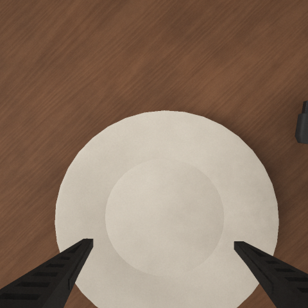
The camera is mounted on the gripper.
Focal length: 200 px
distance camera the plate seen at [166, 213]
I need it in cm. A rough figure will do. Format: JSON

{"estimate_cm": 19}

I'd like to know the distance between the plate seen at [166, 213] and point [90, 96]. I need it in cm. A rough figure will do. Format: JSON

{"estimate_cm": 14}

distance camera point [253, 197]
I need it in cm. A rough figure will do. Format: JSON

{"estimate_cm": 19}

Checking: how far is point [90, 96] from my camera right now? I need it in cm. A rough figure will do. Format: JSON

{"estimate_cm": 19}

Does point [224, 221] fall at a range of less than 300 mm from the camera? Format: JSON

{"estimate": true}

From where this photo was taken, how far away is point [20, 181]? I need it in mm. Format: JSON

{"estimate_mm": 194}

